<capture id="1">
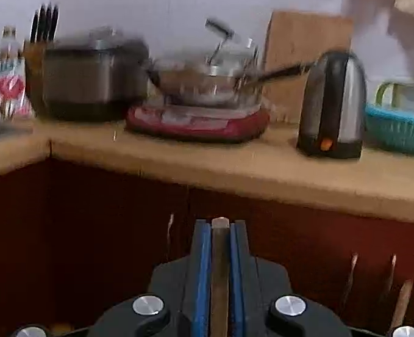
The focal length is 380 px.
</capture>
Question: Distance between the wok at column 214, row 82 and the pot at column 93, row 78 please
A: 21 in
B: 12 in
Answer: B: 12 in

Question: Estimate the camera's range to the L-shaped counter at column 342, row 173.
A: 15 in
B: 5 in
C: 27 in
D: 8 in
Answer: C: 27 in

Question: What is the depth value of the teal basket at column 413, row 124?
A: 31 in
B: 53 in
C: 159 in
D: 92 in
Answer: A: 31 in

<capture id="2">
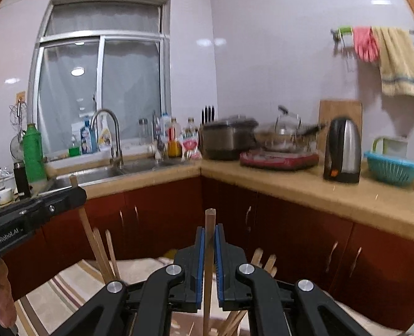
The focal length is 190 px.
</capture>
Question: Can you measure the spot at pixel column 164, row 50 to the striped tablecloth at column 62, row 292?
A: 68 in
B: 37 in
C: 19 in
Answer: A: 68 in

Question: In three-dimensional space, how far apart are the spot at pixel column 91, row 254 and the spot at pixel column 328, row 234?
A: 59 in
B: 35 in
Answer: B: 35 in

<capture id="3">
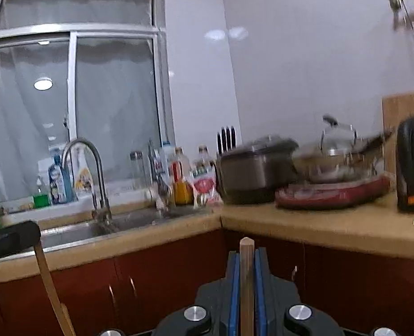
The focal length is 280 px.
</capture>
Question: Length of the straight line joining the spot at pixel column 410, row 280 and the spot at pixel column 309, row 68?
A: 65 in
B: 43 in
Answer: B: 43 in

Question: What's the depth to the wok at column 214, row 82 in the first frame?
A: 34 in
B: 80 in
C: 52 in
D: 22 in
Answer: A: 34 in

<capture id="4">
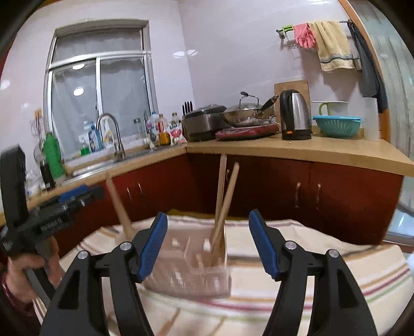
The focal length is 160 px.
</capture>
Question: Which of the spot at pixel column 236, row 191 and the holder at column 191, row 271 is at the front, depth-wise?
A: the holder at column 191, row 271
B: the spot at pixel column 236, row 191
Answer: A: the holder at column 191, row 271

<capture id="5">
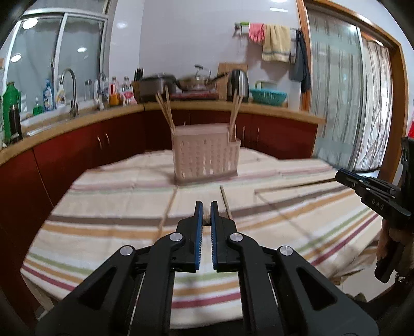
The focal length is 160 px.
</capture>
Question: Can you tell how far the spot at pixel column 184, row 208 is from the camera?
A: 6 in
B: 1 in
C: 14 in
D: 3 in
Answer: C: 14 in

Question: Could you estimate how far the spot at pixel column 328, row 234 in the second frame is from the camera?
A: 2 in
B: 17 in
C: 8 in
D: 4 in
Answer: B: 17 in

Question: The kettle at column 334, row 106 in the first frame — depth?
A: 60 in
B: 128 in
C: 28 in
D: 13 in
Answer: C: 28 in

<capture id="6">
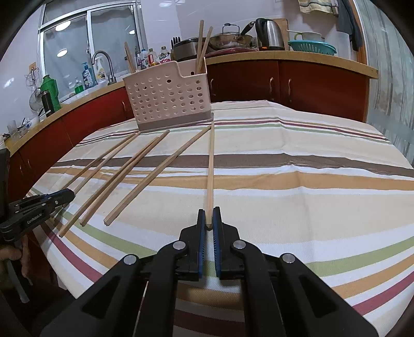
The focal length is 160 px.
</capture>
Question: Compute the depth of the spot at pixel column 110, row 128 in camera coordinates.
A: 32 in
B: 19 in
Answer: B: 19 in

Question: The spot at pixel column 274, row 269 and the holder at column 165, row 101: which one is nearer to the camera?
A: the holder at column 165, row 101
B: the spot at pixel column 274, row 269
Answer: B: the spot at pixel column 274, row 269

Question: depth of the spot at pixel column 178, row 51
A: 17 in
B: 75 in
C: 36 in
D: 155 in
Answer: C: 36 in

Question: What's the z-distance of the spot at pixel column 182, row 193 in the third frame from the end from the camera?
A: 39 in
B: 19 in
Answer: A: 39 in

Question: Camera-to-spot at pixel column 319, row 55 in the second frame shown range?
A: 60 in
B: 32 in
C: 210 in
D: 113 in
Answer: B: 32 in

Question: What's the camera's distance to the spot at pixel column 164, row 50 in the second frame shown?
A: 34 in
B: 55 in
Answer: B: 55 in

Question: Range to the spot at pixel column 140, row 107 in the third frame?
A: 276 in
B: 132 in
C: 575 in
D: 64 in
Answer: D: 64 in

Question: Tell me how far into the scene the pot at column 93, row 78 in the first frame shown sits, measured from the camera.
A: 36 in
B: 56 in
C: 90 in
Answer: A: 36 in

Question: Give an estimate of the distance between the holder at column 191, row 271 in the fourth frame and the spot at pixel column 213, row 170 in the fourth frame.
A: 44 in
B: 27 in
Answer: B: 27 in

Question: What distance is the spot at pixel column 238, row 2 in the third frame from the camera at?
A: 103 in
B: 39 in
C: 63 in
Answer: C: 63 in

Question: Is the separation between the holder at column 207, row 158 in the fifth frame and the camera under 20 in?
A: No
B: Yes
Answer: B: Yes

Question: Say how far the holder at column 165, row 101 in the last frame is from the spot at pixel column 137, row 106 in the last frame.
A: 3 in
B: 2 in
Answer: A: 3 in

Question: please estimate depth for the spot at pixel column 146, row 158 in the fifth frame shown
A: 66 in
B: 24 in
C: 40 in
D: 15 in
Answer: B: 24 in

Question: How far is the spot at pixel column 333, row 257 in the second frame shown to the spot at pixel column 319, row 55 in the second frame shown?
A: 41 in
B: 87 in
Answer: A: 41 in

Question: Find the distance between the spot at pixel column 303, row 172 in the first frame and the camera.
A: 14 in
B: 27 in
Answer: B: 27 in

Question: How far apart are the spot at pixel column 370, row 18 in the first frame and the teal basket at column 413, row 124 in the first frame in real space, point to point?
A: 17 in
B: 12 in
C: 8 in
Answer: A: 17 in

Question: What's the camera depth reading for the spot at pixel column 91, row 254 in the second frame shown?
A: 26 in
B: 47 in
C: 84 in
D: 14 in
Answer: A: 26 in

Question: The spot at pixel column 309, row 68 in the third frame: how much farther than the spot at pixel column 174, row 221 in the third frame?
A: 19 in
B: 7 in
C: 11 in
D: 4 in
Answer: C: 11 in

